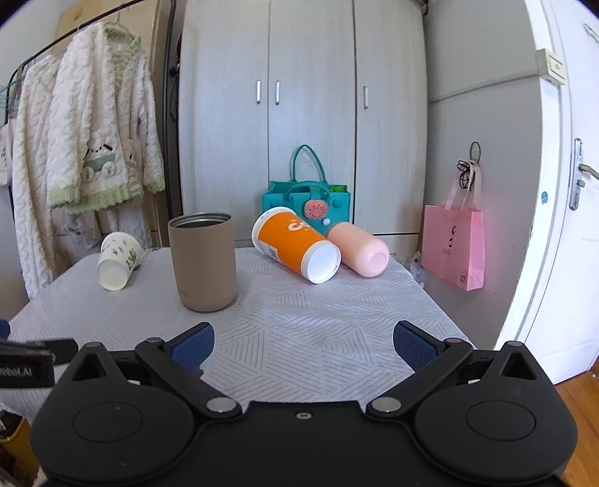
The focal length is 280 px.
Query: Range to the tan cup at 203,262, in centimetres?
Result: 27.9 centimetres
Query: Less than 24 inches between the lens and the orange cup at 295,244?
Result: yes
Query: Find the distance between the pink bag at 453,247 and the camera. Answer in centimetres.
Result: 85.9 centimetres
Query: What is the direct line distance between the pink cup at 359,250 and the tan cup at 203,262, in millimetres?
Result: 213 millimetres
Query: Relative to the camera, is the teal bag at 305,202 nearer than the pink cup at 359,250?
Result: no
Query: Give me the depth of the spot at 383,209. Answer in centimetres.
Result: 116.8 centimetres
